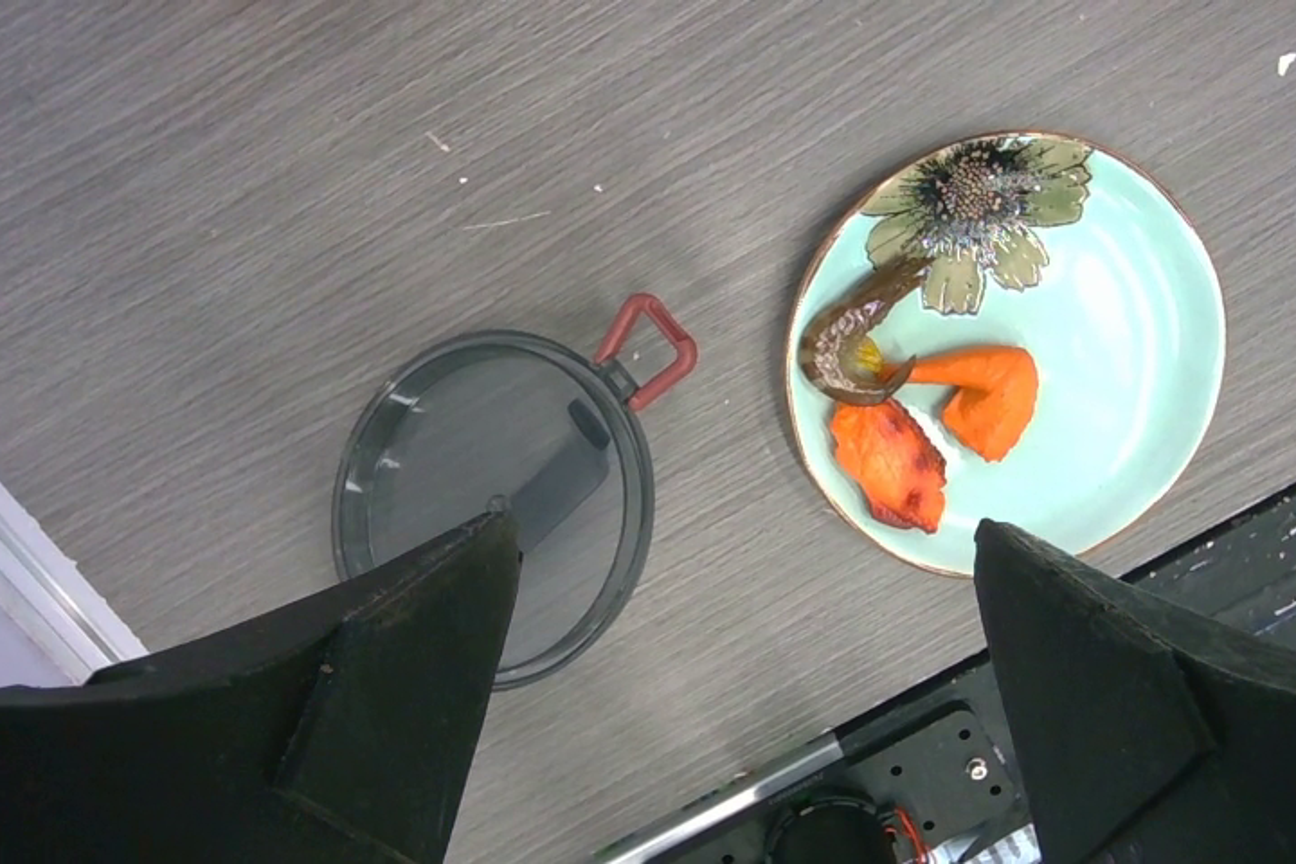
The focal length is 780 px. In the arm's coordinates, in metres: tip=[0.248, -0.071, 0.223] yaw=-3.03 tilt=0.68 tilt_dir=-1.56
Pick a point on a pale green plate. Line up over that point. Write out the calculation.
Pale green plate: pixel (1115, 324)
Spot straight below the gripper: (713, 384)
Error right in the picture ≈ 0.183 m
Error up in the picture ≈ 0.028 m
Picture right, in the arm's axes = (cos(yaw), sin(yaw)) = (cos(-3.03), sin(-3.03)) = (-0.994, -0.111)
Picture up, in the arm's axes = (-sin(yaw), cos(yaw)) = (0.111, -0.994)
Move = error right · picture right + error up · picture up = 0.183 · (-0.994, -0.111) + 0.028 · (0.111, -0.994) = (-0.179, -0.048) m
New position = tip + move = (0.248, -0.071) + (-0.179, -0.048) = (0.069, -0.119) m
Length of the move = √((-0.179)² + (-0.048)²) = 0.185 m
Lined up to begin with (within 0.02 m)? 0.185 ≥ 0.02, so no
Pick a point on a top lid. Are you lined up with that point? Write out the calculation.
Top lid: pixel (495, 431)
Spot straight below the gripper: (713, 384)
Error right in the picture ≈ -0.099 m
Error up in the picture ≈ -0.020 m
Picture right, in the arm's axes = (cos(yaw), sin(yaw)) = (cos(-3.03), sin(-3.03)) = (-0.994, -0.111)
Picture up, in the arm's axes = (-sin(yaw), cos(yaw)) = (0.111, -0.994)
Move = error right · picture right + error up · picture up = -0.099 · (-0.994, -0.111) + (-0.020) · (0.111, -0.994) = (0.096, 0.031) m
New position = tip + move = (0.248, -0.071) + (0.096, 0.031) = (0.344, -0.040) m
Length of the move = √(0.096² + 0.031²) = 0.101 m
Lined up (within 0.02 m)? 0.101 ≥ 0.02, so no
